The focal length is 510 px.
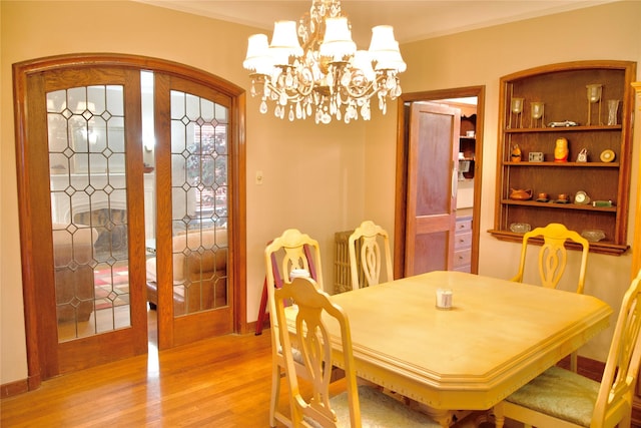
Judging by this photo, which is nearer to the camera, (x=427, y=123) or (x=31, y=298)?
(x=31, y=298)

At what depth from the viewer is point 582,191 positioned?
3.74 m

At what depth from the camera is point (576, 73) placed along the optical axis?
3.75 meters

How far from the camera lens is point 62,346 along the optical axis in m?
3.41

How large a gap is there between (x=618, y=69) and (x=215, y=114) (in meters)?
2.93

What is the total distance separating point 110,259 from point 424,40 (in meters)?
3.14

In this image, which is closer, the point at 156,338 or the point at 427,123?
the point at 156,338

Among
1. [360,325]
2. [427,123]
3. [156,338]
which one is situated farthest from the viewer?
[427,123]

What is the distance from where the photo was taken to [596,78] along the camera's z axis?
3660 millimetres

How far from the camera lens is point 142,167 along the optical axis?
367cm

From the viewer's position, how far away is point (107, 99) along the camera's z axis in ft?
11.4

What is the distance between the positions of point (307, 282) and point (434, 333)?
0.75 m

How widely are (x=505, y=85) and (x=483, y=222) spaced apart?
3.58ft

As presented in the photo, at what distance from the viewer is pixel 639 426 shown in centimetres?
286

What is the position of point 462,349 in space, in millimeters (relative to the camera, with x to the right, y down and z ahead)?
(557, 531, 2002)

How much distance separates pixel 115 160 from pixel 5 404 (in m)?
1.65

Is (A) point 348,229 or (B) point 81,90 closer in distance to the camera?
(B) point 81,90

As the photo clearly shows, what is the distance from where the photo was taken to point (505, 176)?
4.09 m

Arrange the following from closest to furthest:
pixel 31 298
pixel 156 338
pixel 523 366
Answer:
pixel 523 366
pixel 31 298
pixel 156 338

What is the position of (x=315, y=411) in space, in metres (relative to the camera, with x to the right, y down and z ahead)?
(-0.02, 0.75, 1.94)

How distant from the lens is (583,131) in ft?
12.3

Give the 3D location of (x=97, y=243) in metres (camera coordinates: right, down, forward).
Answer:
(-1.54, 0.20, 3.53)

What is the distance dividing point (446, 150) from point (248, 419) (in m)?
3.36
